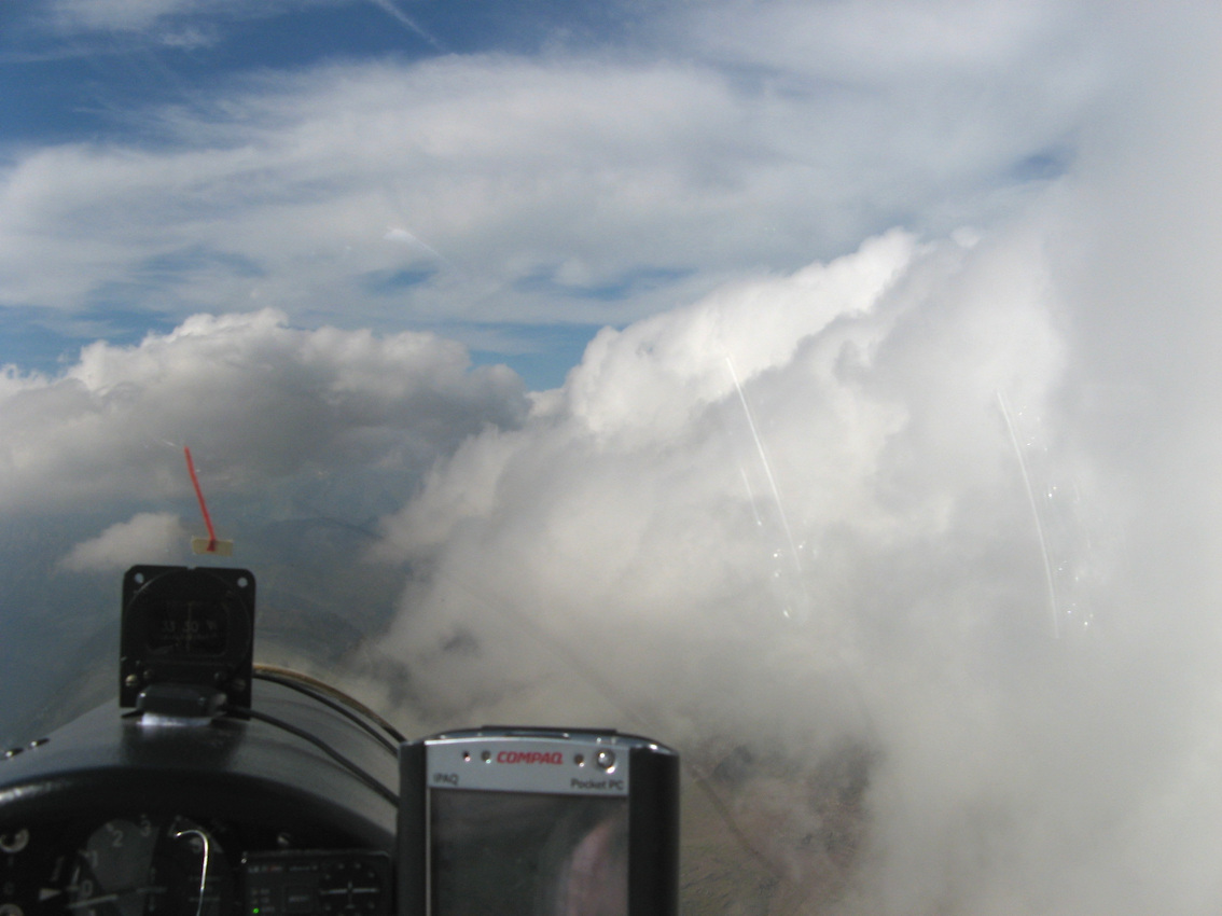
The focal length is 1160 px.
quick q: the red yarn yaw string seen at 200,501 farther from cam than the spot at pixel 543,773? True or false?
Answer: true
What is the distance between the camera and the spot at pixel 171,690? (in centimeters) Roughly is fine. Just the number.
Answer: 66
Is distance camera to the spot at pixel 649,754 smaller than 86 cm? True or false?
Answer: true
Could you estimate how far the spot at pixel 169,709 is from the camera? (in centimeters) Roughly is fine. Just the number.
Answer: 66
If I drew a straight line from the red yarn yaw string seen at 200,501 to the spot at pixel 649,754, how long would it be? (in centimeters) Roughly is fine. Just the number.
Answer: 30
